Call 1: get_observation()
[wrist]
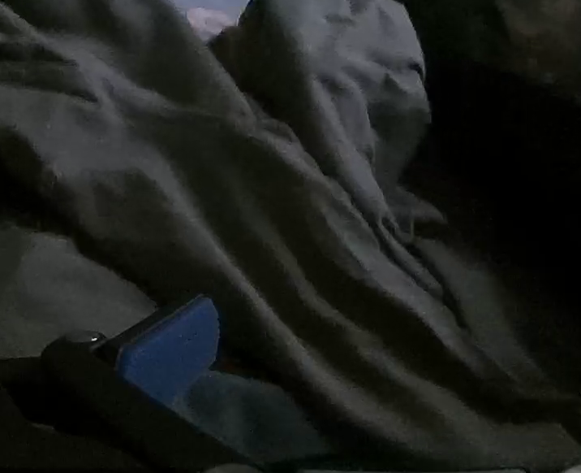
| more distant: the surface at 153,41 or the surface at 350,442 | surface at 153,41 |
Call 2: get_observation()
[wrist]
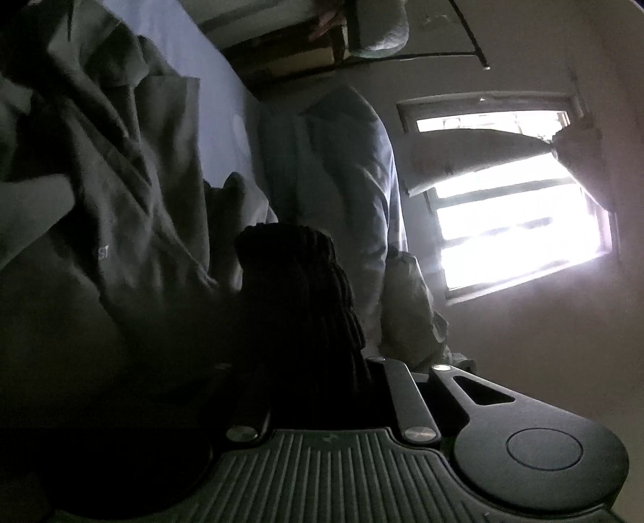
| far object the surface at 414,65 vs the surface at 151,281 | surface at 414,65 |
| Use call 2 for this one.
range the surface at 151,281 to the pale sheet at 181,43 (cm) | 35.8 |
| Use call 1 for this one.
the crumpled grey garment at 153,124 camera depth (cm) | 22.2 |
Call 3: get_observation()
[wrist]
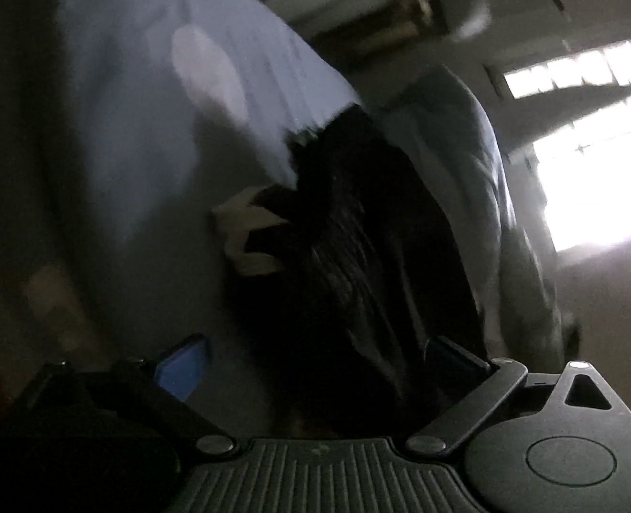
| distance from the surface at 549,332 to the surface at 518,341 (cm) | 10.5 |
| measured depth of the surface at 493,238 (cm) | 80.6 |
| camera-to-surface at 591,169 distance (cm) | 122.1 |
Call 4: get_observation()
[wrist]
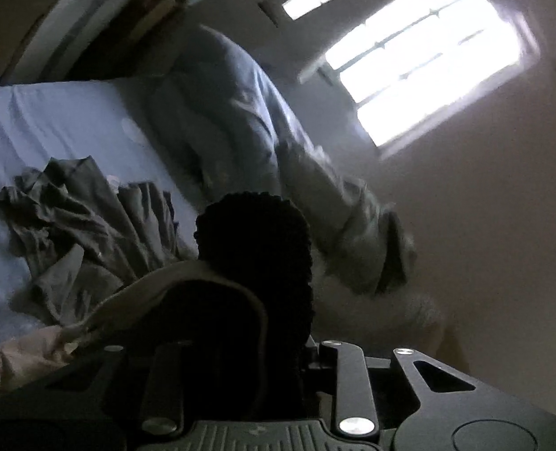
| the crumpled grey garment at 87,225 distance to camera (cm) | 42.6 |
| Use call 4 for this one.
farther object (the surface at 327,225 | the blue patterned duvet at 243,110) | surface at 327,225 |
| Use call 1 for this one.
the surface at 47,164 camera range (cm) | 19.3 |
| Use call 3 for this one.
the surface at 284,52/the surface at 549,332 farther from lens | surface at 549,332 |
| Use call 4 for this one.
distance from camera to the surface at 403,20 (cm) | 126.9 |
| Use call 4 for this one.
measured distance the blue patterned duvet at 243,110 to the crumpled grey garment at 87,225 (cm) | 58.7 |
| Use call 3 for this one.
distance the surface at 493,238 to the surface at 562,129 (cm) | 75.6 |
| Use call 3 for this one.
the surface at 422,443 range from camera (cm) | 6.1 |
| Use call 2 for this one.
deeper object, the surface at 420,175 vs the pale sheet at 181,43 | surface at 420,175 |
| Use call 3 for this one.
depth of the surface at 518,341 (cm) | 90.4 |
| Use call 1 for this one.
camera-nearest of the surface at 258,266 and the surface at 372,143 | surface at 258,266 |
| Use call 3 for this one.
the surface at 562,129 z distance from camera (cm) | 108.9 |
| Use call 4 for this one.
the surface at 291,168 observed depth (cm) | 95.3 |
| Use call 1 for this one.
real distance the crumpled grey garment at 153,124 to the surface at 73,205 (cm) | 4.7 |
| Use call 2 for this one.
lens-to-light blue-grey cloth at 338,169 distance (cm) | 65.7 |
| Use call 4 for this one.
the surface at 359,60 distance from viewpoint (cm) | 138.0 |
